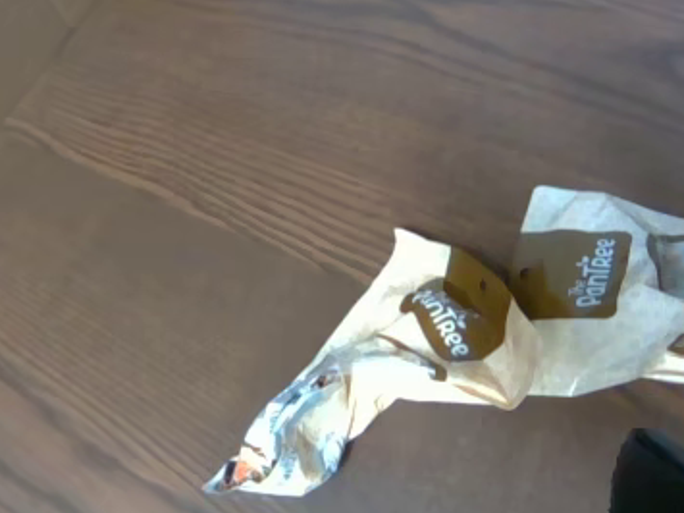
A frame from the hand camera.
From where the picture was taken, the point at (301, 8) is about 57.7 cm away.
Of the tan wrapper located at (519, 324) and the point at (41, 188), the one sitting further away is the point at (41, 188).
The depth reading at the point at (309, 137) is 51.5 cm.
